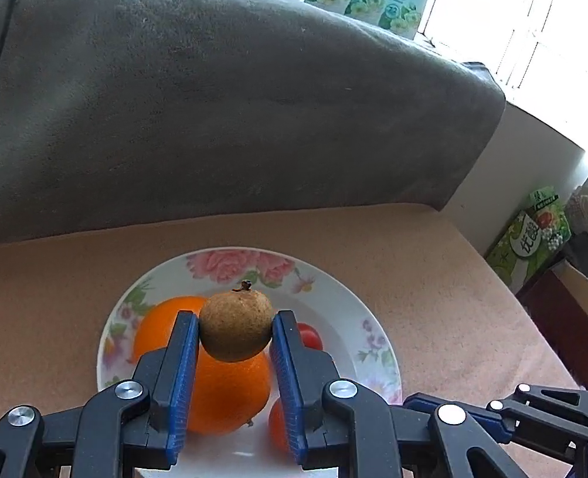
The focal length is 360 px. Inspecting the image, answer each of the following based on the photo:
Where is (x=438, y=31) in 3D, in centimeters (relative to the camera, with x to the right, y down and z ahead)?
(62.2, -81.9, 120.6)

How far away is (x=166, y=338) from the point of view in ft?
0.496

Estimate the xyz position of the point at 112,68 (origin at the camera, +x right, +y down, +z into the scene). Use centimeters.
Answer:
(-9.4, -9.1, 15.9)

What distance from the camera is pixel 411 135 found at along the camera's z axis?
0.336 metres

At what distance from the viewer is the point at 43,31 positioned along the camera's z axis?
13.2 cm

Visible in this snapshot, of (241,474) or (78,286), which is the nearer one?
(241,474)

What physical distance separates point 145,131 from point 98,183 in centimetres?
4.7

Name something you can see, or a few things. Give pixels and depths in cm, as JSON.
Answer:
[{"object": "brown longan-like fruit", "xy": [235, 329], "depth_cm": 11.5}, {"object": "grey cushion", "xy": [126, 102], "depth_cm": 17.4}, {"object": "big orange", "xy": [225, 385], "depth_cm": 15.0}, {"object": "floral plate", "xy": [361, 312], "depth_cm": 24.5}]

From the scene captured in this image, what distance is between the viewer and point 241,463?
16.4cm

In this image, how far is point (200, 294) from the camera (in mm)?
229

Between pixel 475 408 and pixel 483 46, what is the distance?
5.865ft

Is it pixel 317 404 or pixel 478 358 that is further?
pixel 478 358

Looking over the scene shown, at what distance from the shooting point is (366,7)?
409 millimetres

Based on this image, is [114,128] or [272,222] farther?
[272,222]

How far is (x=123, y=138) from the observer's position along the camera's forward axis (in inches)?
7.44

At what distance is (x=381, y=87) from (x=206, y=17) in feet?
0.517

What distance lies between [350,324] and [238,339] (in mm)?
143

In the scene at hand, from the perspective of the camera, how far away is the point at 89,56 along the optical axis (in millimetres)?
150
